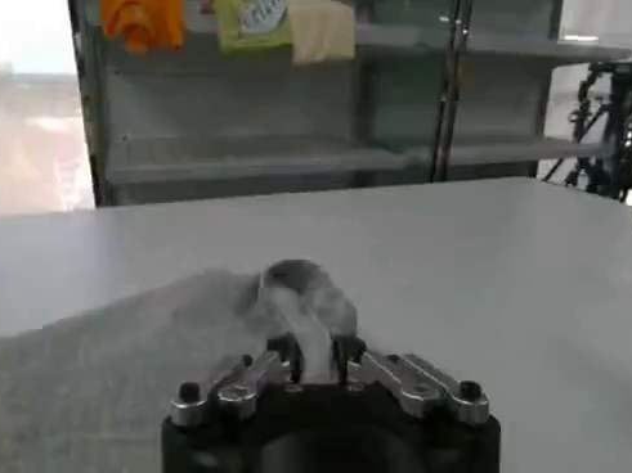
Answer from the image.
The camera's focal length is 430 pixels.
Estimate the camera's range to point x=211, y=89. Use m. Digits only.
1.418

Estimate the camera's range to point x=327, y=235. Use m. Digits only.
0.507

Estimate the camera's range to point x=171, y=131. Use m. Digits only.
1.411

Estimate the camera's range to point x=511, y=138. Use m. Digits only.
1.872

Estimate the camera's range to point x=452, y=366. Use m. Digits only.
0.288

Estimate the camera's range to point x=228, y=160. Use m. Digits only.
1.179

